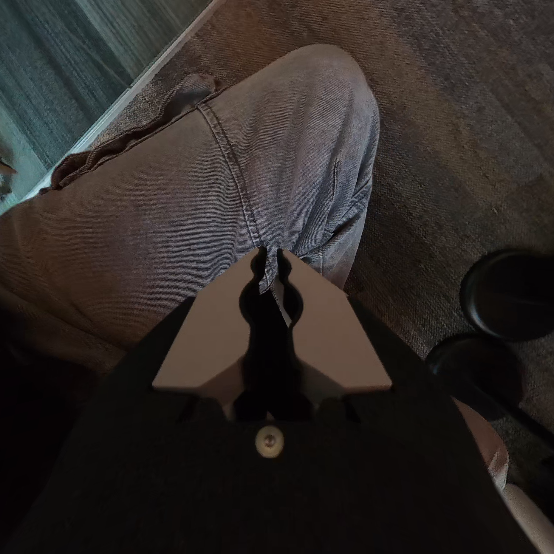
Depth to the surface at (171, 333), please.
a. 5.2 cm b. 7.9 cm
b.
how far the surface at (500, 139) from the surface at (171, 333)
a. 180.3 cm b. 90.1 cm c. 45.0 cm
b.
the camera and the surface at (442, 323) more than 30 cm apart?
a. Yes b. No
a.
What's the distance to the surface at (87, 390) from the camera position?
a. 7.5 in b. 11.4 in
a.
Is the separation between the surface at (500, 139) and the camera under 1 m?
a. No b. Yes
b.
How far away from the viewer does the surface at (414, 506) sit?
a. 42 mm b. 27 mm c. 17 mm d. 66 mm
a.
